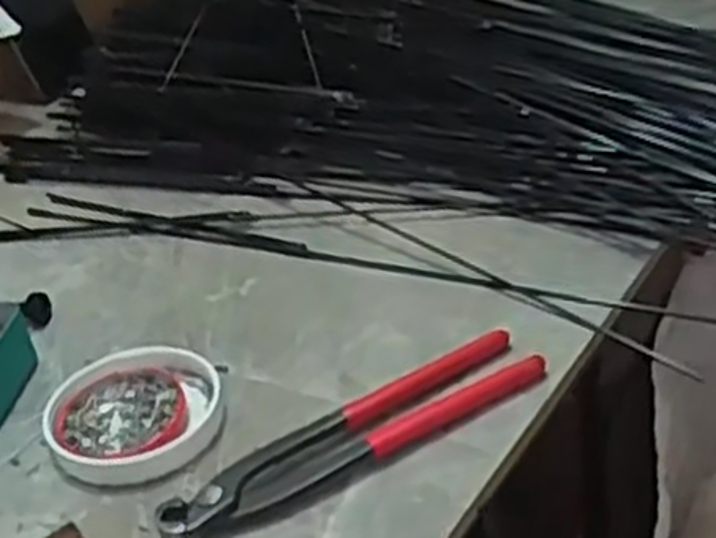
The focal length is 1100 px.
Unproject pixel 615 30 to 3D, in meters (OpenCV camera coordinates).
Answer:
(0.178, -0.165, 0.781)

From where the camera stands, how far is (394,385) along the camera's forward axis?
0.54 metres

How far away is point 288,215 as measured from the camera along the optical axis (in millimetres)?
726

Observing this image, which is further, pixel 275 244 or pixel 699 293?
pixel 699 293

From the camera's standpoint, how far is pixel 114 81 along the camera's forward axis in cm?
89.1

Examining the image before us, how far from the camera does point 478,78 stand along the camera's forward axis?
76.0cm

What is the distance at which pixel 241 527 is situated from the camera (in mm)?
483

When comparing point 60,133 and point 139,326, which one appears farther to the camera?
point 60,133

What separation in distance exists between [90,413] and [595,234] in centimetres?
31.1

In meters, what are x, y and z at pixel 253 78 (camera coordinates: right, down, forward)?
(-0.079, -0.144, 0.832)

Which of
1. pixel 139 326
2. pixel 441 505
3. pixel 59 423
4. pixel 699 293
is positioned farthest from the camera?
pixel 699 293

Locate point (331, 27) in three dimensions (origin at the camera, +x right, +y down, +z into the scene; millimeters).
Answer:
(-20, -179, 819)

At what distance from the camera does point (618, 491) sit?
0.86 metres

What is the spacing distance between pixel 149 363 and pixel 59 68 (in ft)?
1.44

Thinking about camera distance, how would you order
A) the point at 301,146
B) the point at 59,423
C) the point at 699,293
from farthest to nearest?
1. the point at 699,293
2. the point at 301,146
3. the point at 59,423

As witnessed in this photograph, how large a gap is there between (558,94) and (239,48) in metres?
0.26

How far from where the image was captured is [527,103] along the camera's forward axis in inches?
29.14

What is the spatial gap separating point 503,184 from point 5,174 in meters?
0.39

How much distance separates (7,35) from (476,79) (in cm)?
38.9

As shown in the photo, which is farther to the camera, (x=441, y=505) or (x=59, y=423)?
(x=59, y=423)

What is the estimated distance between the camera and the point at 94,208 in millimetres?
772

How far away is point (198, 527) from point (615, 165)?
35.9 centimetres

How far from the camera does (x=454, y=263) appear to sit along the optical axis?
640mm
